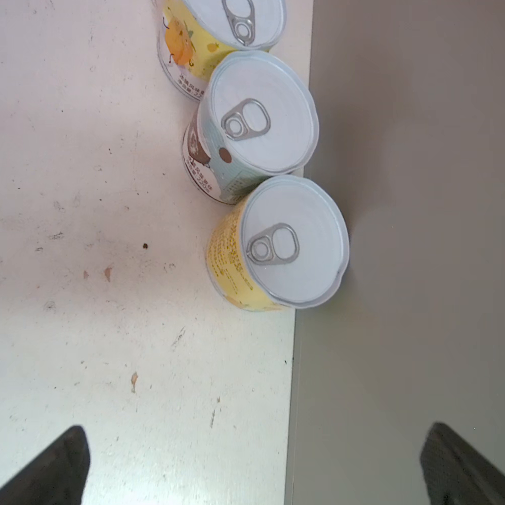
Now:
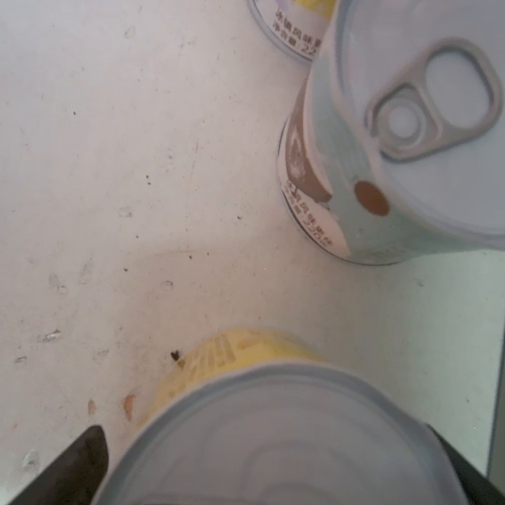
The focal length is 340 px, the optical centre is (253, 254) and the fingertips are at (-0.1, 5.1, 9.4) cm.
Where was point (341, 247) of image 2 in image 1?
[216, 189]
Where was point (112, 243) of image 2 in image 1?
[91, 184]
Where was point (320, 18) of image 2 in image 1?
[203, 82]
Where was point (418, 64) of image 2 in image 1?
[240, 106]
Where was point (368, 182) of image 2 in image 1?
[223, 147]
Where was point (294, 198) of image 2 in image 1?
[192, 165]
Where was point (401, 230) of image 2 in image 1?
[237, 168]
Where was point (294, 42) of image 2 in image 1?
[189, 90]
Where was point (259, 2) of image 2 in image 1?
[169, 68]
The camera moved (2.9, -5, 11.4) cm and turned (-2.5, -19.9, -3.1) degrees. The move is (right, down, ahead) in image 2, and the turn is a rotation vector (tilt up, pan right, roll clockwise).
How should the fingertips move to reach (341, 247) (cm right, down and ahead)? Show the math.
Match in image 1: (216, 189)
Lens distortion: small, but non-square pixels can throw off triangulation
Depth by eye ≈ 11.4 cm
Right of the camera = (x - centre x) × depth / focal length = (341 - 253) × 11.4 / 340 = 3.0 cm
Down from the camera = (y - centre y) × depth / focal length = (247 - 254) × 11.4 / 340 = -0.2 cm
Offset = (right, down, depth) - fingertips = (3.0, -0.2, 11.4) - (-0.1, 5.1, 9.4) = (3.1, -5.3, 2.0) cm
Between the fingers? no
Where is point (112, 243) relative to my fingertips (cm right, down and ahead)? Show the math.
Match in image 1: (91, 184)
Lens distortion: small
With the camera's turn undone = (91, 184) rotated by (2.5, 19.9, 3.1) degrees = (223, 171)
Disparity in x = 223 - 112 = 111 px
Pixels from centre = 223 - 253 = -30 px
Depth = (focal length × move right - pixels from centre × move ahead) / disparity = (340 × 2.9 - (-30) × 11.4) / 111 = (986 - (-342)) / 111 = 1328 / 111 = 12.0 cm
Right of the camera = (x - centre x) × depth / focal length = (112 - 253) × 12.0 / 340 = -5.0 cm
Down from the camera = (y - centre y) × depth / focal length = (243 - 254) × 12.0 / 340 = -0.4 cm
Offset = (right, down, depth) - fingertips = (-5.0, -0.4, 12.0) - (-0.1, 5.1, 9.4) = (-4.9, -5.5, 2.6) cm
Between the fingers? no
